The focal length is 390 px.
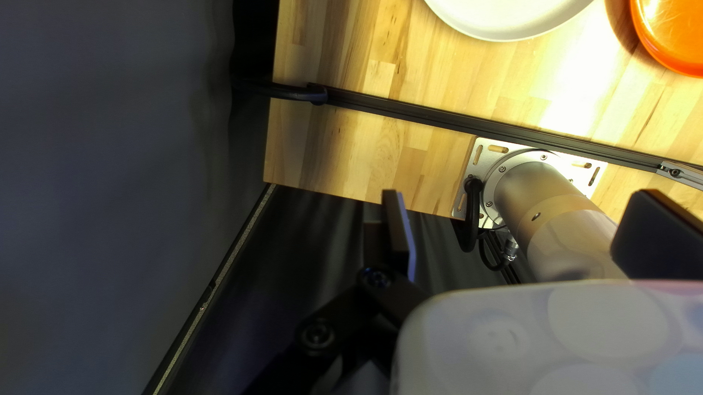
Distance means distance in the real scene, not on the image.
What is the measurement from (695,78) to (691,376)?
1.876 ft

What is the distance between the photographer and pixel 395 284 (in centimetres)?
10.1

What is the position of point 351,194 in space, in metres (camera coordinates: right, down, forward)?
(0.002, -0.020, 0.581)

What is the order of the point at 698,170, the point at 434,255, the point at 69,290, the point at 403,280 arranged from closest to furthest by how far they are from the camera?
the point at 403,280
the point at 69,290
the point at 698,170
the point at 434,255

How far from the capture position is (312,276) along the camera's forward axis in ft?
2.748

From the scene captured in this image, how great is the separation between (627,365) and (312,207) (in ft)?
3.231

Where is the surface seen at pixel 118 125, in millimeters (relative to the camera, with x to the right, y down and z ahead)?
(-229, -81, 387)

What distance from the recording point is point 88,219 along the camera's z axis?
14.62 inches

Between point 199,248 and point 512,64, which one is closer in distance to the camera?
point 512,64

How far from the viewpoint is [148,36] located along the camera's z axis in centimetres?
40.3

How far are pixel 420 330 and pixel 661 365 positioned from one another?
38mm

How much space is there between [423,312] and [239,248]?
0.836 meters

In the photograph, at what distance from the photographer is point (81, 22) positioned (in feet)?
1.022

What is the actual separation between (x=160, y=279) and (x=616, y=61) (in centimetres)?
66.0

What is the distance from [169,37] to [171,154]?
5.57 inches

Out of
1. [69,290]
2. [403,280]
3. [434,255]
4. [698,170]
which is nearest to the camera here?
[403,280]

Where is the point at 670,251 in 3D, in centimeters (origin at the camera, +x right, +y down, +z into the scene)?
(10.2, 1.4, 12.4)

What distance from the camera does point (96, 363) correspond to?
44.1 centimetres

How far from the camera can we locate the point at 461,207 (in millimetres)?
580

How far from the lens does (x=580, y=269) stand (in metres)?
0.346

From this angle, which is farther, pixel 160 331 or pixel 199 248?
pixel 199 248

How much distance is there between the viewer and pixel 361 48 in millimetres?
490

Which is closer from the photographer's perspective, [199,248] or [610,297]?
[610,297]
